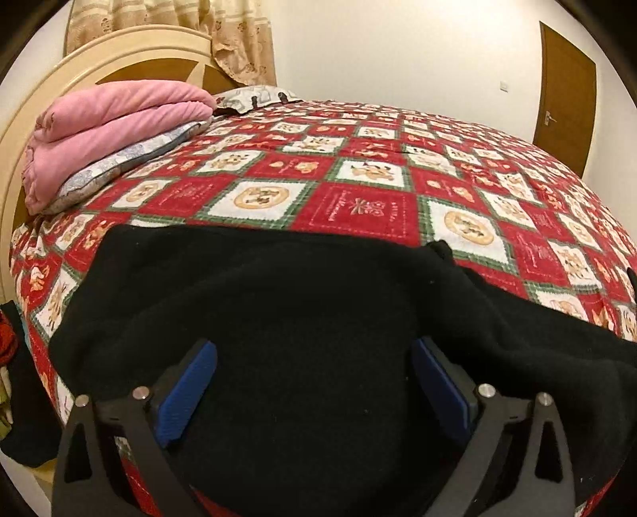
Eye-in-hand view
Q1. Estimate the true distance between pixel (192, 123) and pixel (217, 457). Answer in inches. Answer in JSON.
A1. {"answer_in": 27.3}

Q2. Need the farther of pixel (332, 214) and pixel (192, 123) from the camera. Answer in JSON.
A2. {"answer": "pixel (192, 123)"}

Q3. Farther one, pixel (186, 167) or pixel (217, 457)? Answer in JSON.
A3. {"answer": "pixel (186, 167)"}

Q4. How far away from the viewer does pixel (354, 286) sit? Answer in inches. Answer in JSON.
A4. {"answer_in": 4.6}

